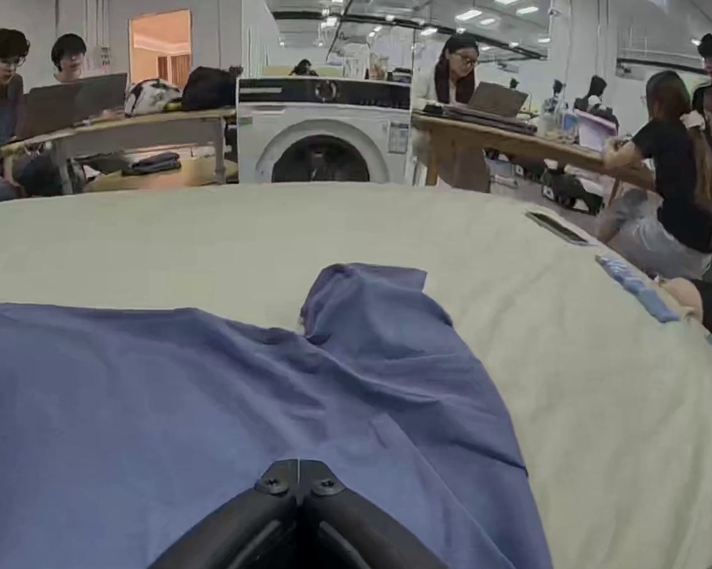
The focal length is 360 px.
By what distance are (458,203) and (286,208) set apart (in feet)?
1.311

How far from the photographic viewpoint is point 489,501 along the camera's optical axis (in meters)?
0.179

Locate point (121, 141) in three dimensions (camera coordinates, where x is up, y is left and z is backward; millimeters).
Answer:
(570, 862, -1087)

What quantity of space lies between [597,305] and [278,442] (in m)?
0.470

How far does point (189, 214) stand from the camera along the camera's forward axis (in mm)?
589

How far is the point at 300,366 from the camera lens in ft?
0.846

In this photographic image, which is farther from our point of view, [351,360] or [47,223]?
[47,223]

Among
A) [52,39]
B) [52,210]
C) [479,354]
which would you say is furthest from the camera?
[52,39]

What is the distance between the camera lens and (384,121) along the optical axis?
111.7 centimetres

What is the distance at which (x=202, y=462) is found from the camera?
0.188 metres

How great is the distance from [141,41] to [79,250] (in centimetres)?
639.0

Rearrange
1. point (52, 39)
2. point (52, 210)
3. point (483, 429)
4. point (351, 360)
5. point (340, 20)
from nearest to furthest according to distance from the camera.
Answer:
point (483, 429) → point (351, 360) → point (52, 210) → point (52, 39) → point (340, 20)

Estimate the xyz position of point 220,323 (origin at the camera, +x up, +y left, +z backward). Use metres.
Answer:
(-0.032, 0.112, -0.280)

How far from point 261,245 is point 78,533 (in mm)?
409

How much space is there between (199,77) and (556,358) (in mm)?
1324

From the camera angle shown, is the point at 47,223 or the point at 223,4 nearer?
the point at 47,223

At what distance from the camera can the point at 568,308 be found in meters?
0.424

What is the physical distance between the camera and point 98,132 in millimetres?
951

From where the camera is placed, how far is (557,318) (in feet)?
1.306

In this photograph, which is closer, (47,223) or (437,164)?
(47,223)

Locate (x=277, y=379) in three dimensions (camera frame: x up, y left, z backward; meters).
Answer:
(-0.068, 0.056, -0.245)

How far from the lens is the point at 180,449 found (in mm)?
192

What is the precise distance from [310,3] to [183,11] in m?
2.786
